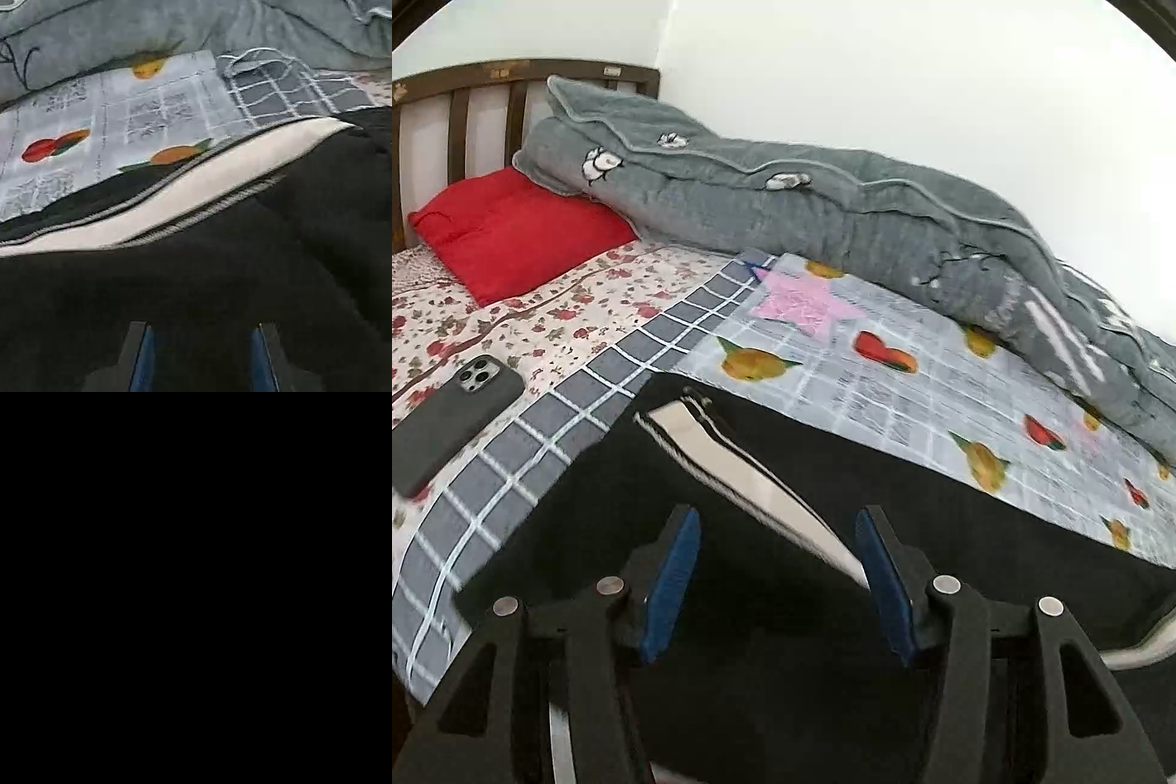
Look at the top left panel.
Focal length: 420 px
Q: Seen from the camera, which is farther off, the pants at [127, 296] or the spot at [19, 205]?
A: The spot at [19, 205].
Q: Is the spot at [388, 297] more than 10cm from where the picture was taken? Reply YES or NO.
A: YES.
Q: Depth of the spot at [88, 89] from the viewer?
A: 52.0cm.
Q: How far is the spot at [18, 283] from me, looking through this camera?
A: 17.6cm.
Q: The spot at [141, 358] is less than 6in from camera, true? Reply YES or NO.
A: YES.
